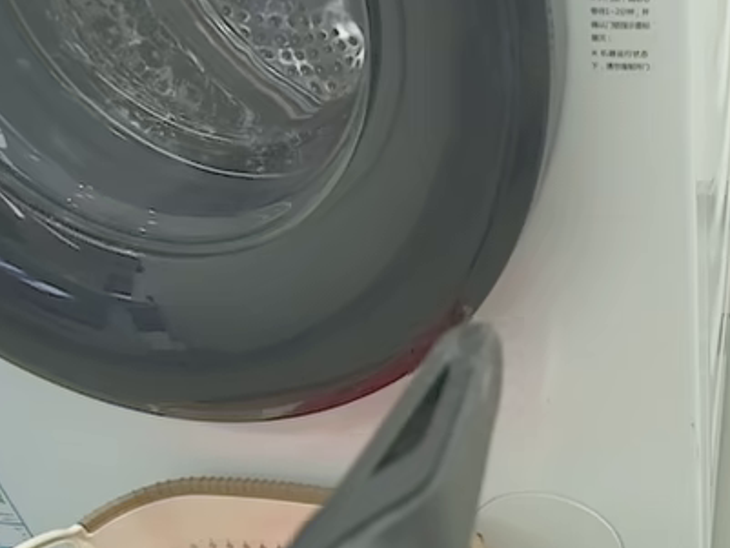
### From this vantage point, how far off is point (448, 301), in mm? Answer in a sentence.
From the lens, point (448, 301) is about 437 mm away.

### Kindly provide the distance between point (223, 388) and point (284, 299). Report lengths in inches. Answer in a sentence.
A straight line from point (223, 388) to point (284, 299) would be 2.7 in long.

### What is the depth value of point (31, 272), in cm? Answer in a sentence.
Point (31, 272) appears at a camera distance of 55.9 cm.

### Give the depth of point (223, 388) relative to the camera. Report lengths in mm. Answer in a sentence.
From where the picture was taken, point (223, 388) is about 525 mm away.

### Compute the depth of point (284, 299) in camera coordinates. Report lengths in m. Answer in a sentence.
Point (284, 299) lies at roughly 0.490 m from the camera.

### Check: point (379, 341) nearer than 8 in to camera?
No

